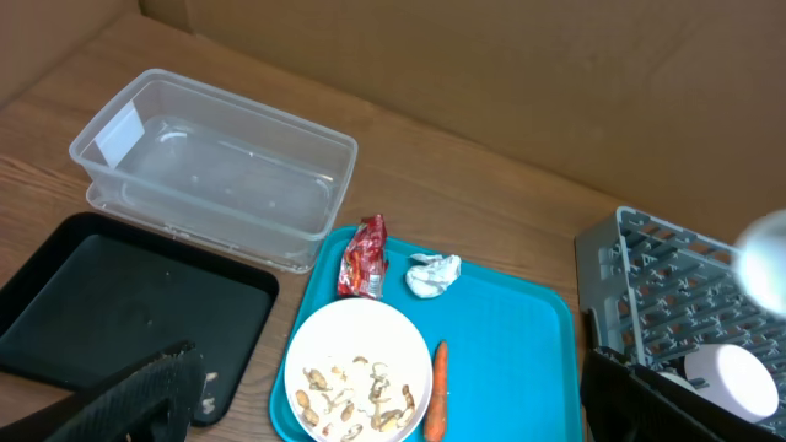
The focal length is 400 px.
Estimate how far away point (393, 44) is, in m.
0.693
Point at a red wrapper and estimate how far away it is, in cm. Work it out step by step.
Pixel: (364, 264)
Edges: (360, 295), (366, 219)
Size in the image = sqrt((366 - 360)^2 + (295 - 219)^2) = 76 px
Physical size: about 11.1 cm
Distance from the camera = focal length * physical size / size in the image = 400 * 11.1 / 76 = 58.4 cm
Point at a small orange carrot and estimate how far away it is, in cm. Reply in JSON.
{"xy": [437, 409], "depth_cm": 48.9}
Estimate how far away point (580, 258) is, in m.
0.718
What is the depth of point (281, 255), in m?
0.543
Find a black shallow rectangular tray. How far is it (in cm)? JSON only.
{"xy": [118, 292], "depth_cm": 47.7}
